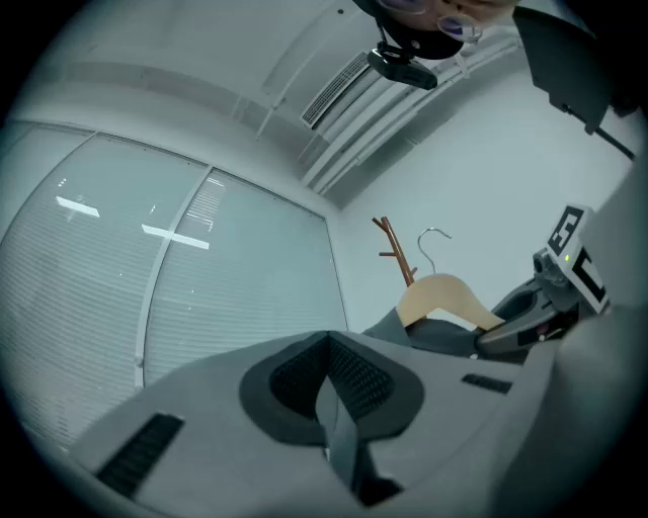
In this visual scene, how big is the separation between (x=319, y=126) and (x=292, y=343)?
146.9 centimetres

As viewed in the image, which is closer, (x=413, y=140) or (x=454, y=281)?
(x=454, y=281)

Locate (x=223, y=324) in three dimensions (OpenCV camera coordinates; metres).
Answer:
(-0.386, 0.250, 0.489)

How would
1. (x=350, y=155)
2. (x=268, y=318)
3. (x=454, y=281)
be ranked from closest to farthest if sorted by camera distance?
(x=454, y=281)
(x=268, y=318)
(x=350, y=155)

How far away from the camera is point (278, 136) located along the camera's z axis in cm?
135.0

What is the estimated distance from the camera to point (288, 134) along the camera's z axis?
1.352m

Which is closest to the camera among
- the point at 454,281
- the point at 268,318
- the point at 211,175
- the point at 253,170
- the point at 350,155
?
the point at 454,281

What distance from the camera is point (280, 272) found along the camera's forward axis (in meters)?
0.796

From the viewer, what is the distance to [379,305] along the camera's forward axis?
1.036 m

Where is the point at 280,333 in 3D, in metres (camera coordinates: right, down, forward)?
(-0.204, 0.347, 0.648)

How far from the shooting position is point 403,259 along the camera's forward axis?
0.486m

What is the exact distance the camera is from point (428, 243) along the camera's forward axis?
0.873 m

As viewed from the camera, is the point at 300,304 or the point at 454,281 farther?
the point at 300,304

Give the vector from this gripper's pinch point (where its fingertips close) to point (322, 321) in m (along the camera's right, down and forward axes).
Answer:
(-0.024, 0.302, 0.713)

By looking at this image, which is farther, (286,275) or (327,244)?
(327,244)

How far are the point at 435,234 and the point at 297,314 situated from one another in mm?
964

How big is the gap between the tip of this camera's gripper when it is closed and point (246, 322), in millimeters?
594

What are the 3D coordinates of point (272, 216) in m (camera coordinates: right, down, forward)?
(-0.337, -0.273, 0.935)

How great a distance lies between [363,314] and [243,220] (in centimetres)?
99.9

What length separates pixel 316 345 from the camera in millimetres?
90

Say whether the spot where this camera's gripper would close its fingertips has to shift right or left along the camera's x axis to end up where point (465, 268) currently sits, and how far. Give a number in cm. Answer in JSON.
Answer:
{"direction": "right", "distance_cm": 78.2}

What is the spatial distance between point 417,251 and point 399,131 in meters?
1.289

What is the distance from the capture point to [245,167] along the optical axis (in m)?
0.947

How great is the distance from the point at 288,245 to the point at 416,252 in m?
0.831

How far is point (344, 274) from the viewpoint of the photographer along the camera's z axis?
1125 mm

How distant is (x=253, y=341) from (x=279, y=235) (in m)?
0.601

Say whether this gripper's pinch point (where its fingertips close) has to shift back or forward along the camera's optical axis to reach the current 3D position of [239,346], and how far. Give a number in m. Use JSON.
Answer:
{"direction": "forward", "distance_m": 0.380}
